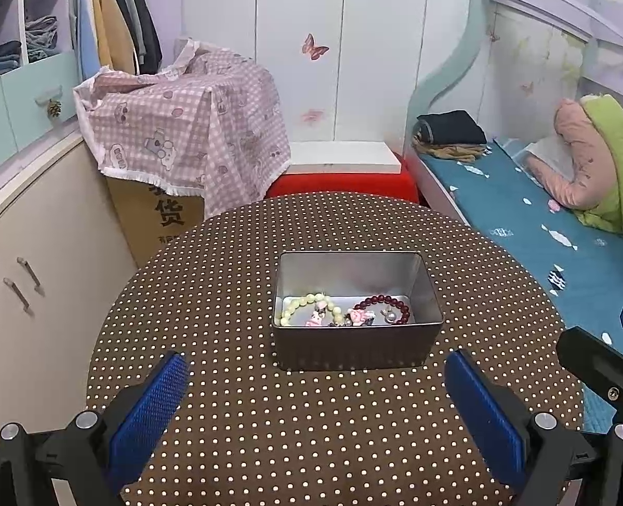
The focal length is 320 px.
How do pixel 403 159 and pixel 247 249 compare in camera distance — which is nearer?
pixel 247 249

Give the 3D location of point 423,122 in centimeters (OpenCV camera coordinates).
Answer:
(52.8, -62.5, 137.8)

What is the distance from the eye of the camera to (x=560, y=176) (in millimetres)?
1122

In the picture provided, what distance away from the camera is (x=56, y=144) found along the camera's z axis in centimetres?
73.3

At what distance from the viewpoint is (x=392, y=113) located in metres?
1.540

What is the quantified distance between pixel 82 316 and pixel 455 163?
1.604m

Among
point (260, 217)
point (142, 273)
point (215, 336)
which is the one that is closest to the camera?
point (215, 336)

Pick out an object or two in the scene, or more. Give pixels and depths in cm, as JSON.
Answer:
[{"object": "cardboard box", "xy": [153, 216], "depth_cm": 102.3}, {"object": "white board", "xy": [343, 158], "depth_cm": 146.3}]

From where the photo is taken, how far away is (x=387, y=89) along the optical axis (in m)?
1.458

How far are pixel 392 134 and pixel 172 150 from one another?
1194 millimetres

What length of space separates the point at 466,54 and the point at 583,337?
1727 mm

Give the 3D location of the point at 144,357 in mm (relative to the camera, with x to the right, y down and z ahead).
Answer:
(-177, 108, 295)

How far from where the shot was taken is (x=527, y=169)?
1.341m

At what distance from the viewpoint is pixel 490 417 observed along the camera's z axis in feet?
0.236

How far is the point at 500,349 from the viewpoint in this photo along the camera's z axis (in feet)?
0.975

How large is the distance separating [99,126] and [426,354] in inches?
40.79

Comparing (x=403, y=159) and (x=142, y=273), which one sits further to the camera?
(x=403, y=159)

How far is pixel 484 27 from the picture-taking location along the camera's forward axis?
1162mm
